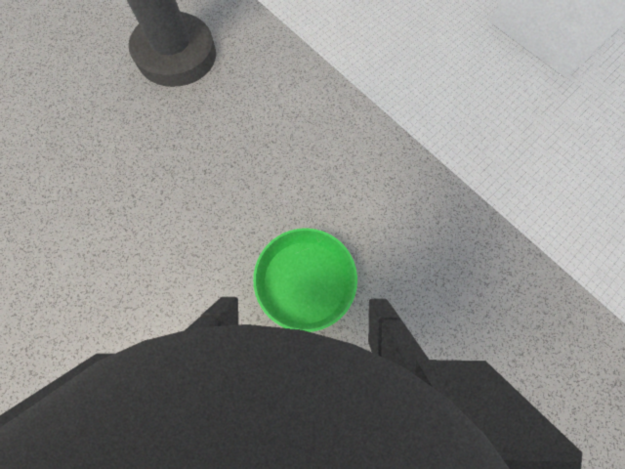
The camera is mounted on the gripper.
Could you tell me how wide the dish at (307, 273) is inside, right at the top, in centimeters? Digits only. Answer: 8.3
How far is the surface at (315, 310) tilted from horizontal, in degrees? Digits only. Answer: 0
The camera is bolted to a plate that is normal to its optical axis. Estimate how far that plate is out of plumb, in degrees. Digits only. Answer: 73
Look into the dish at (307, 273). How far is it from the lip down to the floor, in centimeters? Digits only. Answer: 2.3
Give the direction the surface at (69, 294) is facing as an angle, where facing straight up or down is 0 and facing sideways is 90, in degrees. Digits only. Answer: 0
